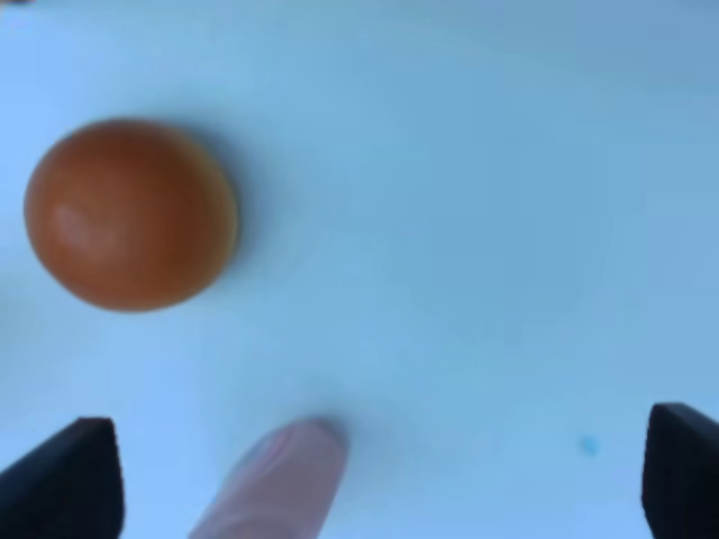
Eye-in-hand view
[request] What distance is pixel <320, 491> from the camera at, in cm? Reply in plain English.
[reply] The z-distance from the camera to pixel <320, 491> is 23.7 cm.
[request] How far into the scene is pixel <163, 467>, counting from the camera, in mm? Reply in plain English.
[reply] The depth of pixel <163, 467> is 268 mm.
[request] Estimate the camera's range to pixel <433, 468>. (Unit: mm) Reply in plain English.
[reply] In camera coordinates, pixel <433, 468> has a depth of 260 mm.
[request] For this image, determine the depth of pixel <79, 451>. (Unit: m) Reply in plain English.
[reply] Along the camera's viewing axis, pixel <79, 451> is 0.104 m out.
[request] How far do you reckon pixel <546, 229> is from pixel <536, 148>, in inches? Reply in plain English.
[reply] The vector from pixel <546, 229> to pixel <536, 148> has a length of 1.2 in.
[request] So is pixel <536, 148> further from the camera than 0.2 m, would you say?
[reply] yes
